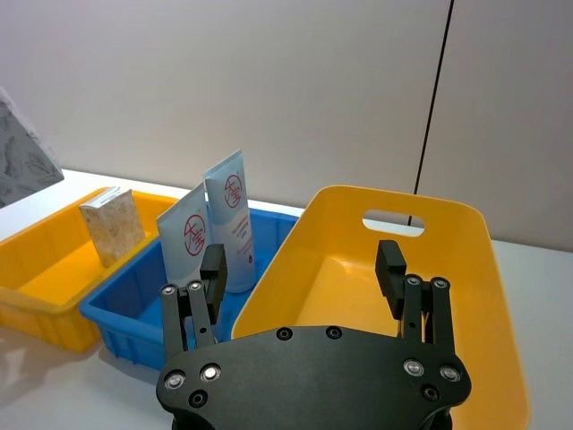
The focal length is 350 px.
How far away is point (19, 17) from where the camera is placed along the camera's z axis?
64.8 centimetres

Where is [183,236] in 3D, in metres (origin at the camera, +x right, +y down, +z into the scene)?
(-0.090, 0.019, 0.300)

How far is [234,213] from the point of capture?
1.321 feet

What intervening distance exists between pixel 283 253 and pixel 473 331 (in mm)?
200

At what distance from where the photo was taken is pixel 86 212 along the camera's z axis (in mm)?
448

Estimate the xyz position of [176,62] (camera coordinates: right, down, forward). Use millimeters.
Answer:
(-191, -260, 601)

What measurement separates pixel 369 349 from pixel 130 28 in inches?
26.41

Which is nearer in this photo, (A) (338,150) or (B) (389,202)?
(B) (389,202)

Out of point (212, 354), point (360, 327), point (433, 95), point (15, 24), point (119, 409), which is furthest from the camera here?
point (15, 24)

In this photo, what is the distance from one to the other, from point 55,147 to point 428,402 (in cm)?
90.6

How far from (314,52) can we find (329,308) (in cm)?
37.5

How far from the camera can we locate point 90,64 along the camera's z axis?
652 mm

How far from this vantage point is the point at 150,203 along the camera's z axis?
544 millimetres

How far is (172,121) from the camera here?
0.662 meters

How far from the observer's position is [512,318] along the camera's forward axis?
17.06 inches

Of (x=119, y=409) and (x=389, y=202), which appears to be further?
(x=389, y=202)

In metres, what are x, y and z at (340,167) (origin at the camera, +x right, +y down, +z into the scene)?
(0.091, -0.080, 0.609)

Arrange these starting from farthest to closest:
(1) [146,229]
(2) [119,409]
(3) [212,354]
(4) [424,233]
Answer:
(1) [146,229]
(4) [424,233]
(2) [119,409]
(3) [212,354]

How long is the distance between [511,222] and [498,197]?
0.171ft

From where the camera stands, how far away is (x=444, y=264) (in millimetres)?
457

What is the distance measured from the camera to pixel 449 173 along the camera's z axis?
1.844 feet

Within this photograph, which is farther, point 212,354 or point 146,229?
point 146,229

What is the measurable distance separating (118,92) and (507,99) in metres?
0.658
